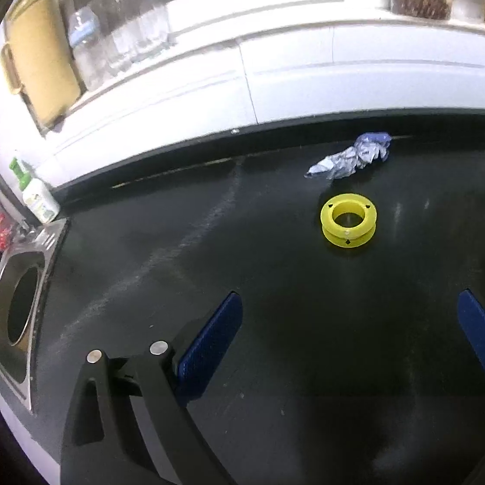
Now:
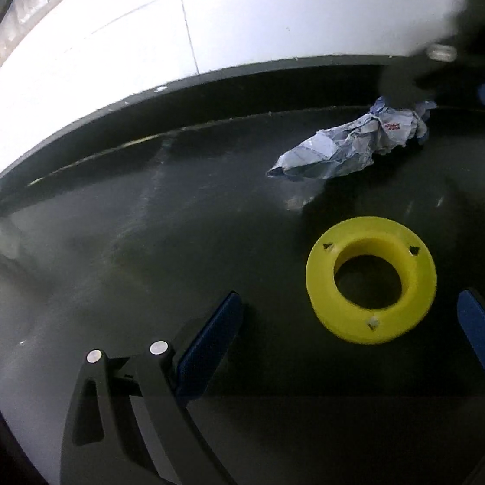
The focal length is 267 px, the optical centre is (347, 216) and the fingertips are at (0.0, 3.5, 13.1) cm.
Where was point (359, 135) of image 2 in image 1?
[345, 158]
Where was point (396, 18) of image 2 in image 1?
[370, 89]
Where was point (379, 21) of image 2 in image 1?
[359, 91]
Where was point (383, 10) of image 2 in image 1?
[361, 85]
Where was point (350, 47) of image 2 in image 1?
[344, 108]
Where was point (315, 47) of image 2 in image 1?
[324, 109]
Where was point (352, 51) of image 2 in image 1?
[346, 109]
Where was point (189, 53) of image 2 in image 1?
[252, 111]
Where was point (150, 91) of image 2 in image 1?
[227, 132]
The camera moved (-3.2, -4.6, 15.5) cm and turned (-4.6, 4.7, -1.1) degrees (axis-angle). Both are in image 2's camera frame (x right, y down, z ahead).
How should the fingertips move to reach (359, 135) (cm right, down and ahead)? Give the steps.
In image 1: (345, 158)
Lens distortion: small
With the camera's turn undone = (345, 158) rotated by (4.6, -4.7, 1.1) degrees = (324, 135)
Shift in x = 324 − 359 = -35 px
Pixels from centre = 324 − 347 = -23 px
Depth = (focal length × move right − pixels from centre × move ahead) ÷ shift = (267 × (-3.2) − (-23) × 15.5) ÷ (-35) = (-854.4 − (-356.5)) ÷ (-35) = -497.9 ÷ (-35) = 14.2 cm
Right of the camera ≈ 0.7 cm
Down from the camera ≈ -4.5 cm
From the fingertips = (right, down, depth) − fingertips = (0.7, -4.5, 14.2) − (0.0, 3.5, 13.1) = (0.7, -8.0, 1.1) cm
Between the fingers? no
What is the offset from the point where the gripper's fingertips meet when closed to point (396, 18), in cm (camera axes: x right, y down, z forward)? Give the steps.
In image 1: (370, 89)
Lens distortion: too large to triangulate
Estimated depth ≈ 16.0 cm
Right of the camera ≈ 3.8 cm
Down from the camera ≈ -15.1 cm
From the fingertips = (right, down, depth) − fingertips = (3.8, -15.1, 16.0) − (0.0, 3.5, 13.1) = (3.8, -18.6, 2.9) cm
Between the fingers? no
